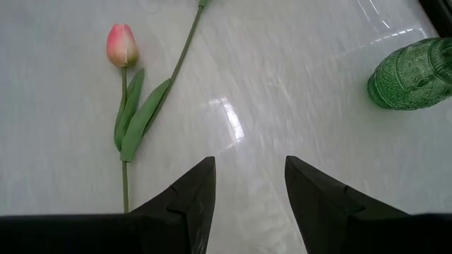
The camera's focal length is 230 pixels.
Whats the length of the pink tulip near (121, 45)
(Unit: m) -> The real-world length of the pink tulip near (121, 45) comes to approximately 0.045 m.
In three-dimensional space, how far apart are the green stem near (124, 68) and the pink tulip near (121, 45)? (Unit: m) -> Measured point to point, the green stem near (124, 68) and the pink tulip near (121, 45) are 0.027 m apart.
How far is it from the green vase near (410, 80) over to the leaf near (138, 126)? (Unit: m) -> The 3D distance between the green vase near (410, 80) and the leaf near (138, 126) comes to 0.287 m.
